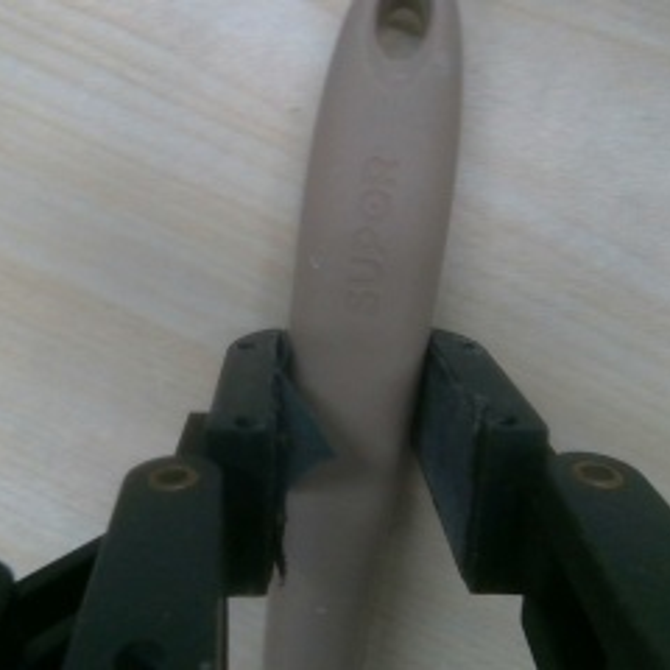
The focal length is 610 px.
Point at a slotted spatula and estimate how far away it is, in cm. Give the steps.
Position in the image: (372, 263)
Edge pixels: (287, 324), (426, 344)
Size in pixels = sqrt((426 - 287)^2 + (344 - 324)^2) = 140 px
Physical size: about 2.0 cm
Depth = focal length * physical size / size in pixels = 610 * 2.0 / 140 = 8.7 cm
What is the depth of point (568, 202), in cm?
10.6
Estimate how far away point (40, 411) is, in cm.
12.9
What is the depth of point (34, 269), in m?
0.125
